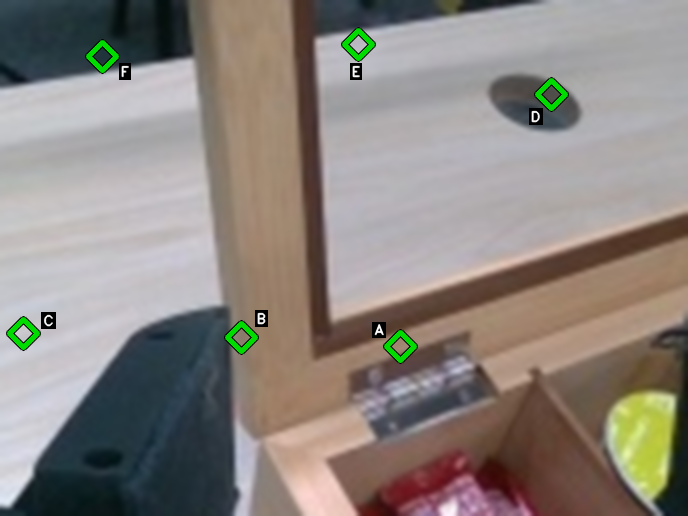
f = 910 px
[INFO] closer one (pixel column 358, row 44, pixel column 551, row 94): Pixel column 358, row 44
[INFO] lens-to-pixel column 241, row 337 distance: 215 mm
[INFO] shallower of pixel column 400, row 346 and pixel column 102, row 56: Pixel column 400, row 346
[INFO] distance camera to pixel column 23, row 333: 327 mm
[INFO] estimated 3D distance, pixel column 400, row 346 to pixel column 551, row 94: 80 mm
